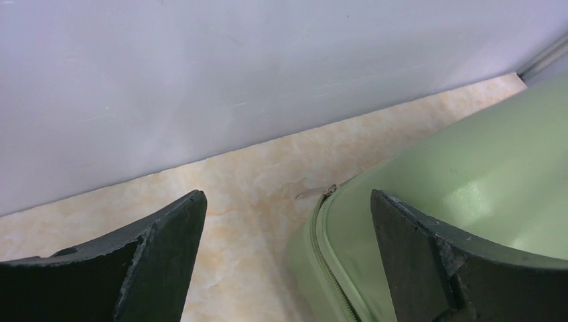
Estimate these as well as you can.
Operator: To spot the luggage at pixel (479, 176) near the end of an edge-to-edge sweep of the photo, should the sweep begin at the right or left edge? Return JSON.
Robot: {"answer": "left"}
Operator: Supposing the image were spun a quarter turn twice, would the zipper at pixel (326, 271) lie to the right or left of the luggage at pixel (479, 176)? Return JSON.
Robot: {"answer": "right"}
